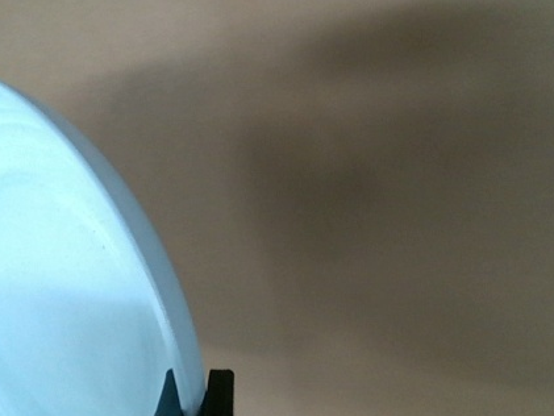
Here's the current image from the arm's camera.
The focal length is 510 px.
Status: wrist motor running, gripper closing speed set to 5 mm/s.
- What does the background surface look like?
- It is a plain brownish surface with soft, dark shadows across it.
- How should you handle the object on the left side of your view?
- Grip it gently by its rim and keep it steady so it doesn't slip or tip.
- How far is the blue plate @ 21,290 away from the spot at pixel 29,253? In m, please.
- 0.022 m
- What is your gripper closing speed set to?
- My gripper closing speed is set to 5 mm/s.
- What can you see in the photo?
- Pale blue rounded dish, black gripper tips, shadows
